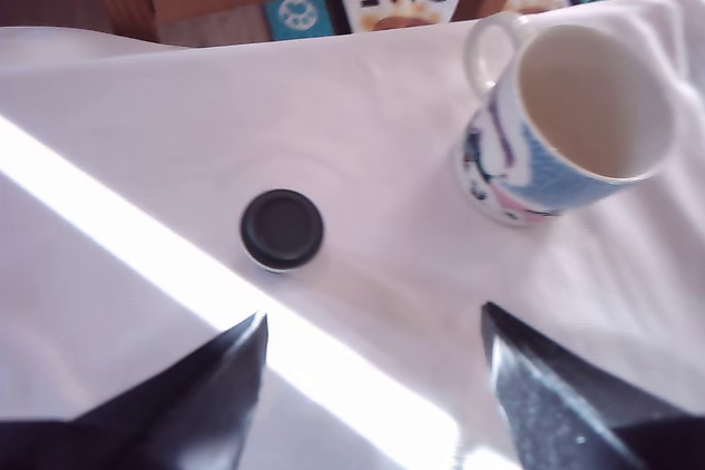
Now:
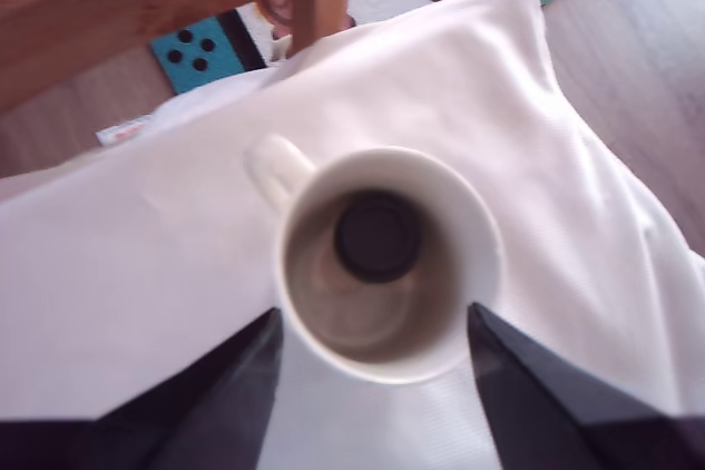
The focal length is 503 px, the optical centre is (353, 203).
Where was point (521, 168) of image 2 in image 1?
hidden
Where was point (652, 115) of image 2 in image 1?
out of view
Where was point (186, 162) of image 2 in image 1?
[394, 57]
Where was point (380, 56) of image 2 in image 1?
[548, 25]
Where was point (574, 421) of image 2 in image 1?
on the gripper
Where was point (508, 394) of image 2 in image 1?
on the gripper
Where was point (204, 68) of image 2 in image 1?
hidden
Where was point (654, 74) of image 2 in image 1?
out of view
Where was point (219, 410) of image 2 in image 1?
on the gripper
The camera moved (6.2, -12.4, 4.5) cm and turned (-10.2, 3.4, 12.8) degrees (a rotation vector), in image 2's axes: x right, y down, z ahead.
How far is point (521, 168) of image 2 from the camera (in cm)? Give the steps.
Same point in image 1: hidden, so can't triangulate
Estimated depth ≈ 27.3 cm
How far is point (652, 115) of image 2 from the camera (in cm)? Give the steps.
Same point in image 1: out of view, so can't triangulate
Estimated depth ≈ 107.0 cm
